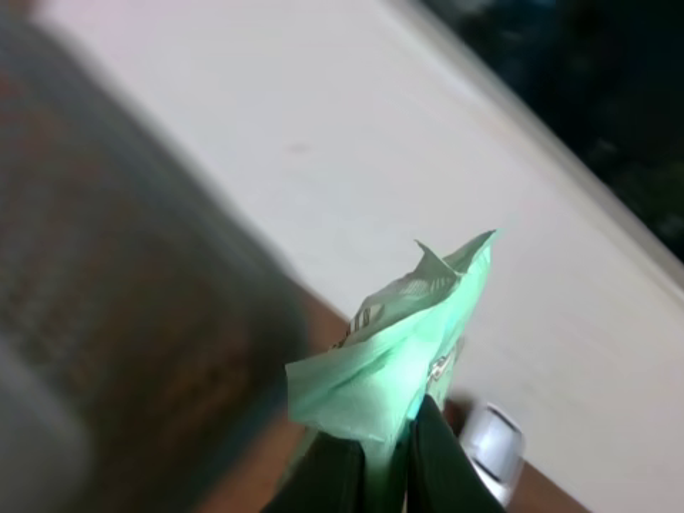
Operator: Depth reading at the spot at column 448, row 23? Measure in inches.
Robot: 19.8
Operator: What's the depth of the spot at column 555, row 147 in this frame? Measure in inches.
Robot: 20.1
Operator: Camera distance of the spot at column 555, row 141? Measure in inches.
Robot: 20.3
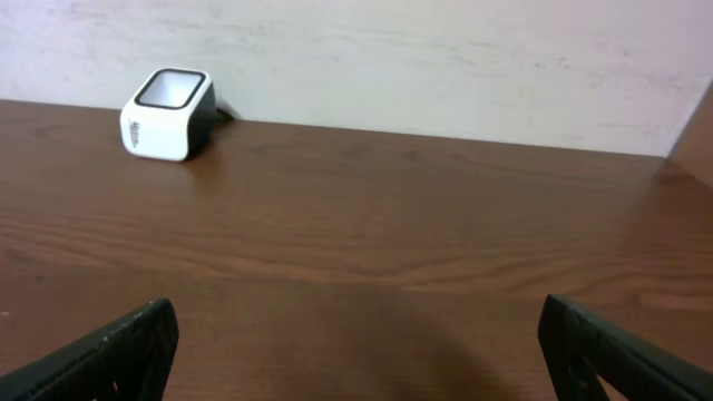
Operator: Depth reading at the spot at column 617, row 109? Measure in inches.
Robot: 22.8
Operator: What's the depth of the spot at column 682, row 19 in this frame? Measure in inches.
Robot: 20.1
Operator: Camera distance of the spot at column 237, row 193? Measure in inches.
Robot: 16.6
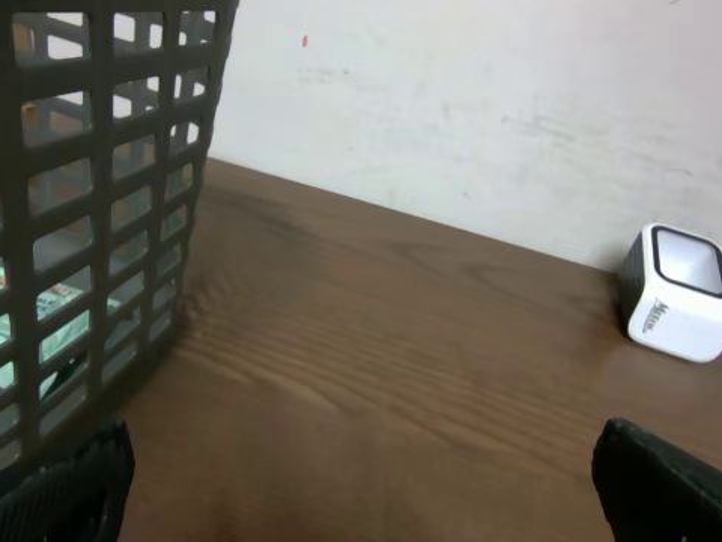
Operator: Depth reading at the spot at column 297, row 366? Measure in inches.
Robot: 13.8
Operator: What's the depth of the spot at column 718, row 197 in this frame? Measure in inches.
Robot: 21.6
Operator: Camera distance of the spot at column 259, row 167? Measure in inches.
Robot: 25.2
